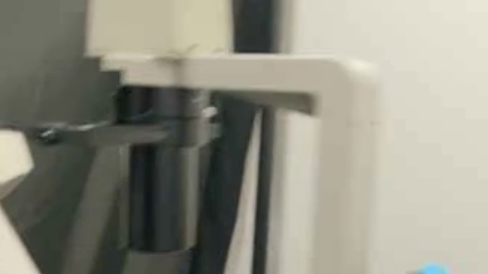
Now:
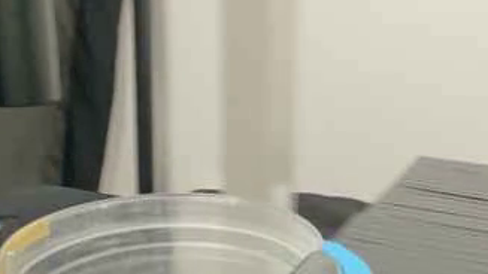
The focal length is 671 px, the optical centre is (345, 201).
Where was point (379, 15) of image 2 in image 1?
[472, 152]
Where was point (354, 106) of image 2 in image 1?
[446, 234]
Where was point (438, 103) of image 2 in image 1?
out of view
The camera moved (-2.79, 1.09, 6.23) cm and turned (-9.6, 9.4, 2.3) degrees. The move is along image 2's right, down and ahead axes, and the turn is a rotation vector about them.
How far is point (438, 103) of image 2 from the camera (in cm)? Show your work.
In image 1: out of view, so can't triangulate
Estimated depth ≈ 90.3 cm
